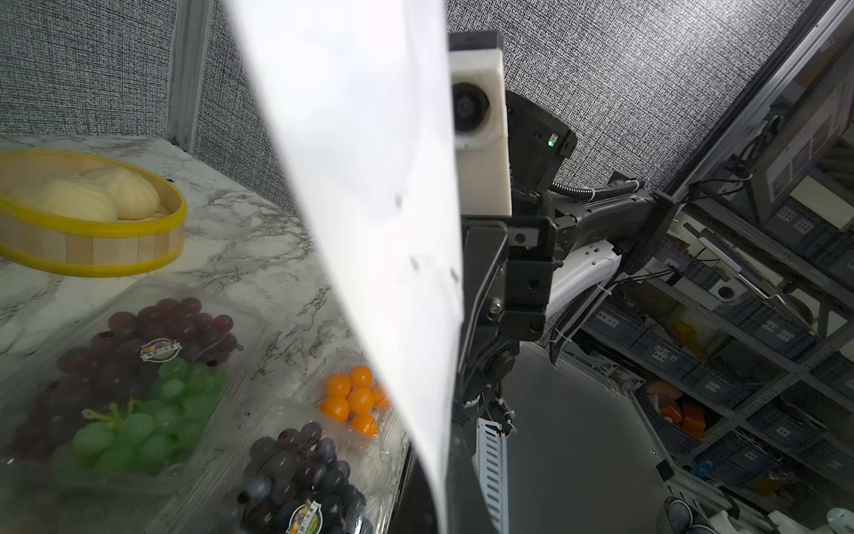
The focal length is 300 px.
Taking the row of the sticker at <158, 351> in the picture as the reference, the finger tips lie below it.
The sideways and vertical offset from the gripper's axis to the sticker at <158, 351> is 22.5 centimeters left and 7.3 centimeters down.
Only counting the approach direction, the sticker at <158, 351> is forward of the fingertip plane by 12.5 centimeters.
